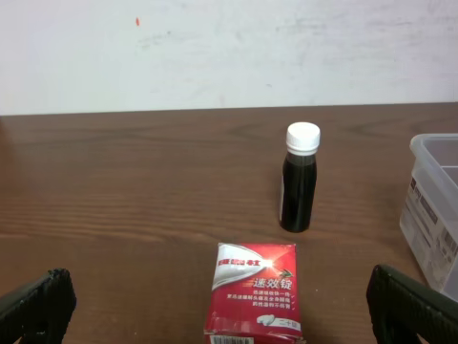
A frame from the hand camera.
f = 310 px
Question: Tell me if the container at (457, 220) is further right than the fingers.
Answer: yep

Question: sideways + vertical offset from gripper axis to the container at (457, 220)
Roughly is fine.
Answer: 18 cm right, then 6 cm down

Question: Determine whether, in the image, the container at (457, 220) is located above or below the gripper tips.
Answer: above

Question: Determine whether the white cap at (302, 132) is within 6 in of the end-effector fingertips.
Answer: nope

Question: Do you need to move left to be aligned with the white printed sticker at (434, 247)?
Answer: nope

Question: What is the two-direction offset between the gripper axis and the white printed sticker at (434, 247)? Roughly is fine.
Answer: 19 cm right, then 10 cm down

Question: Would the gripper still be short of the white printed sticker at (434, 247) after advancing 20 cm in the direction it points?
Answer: nope

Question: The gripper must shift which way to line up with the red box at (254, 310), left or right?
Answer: right

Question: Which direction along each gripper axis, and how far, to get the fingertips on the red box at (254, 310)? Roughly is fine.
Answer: 3 cm right, then 9 cm down, then 7 cm forward

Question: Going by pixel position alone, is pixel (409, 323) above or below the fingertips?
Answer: below

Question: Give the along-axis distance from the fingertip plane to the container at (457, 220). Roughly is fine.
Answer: 12 cm

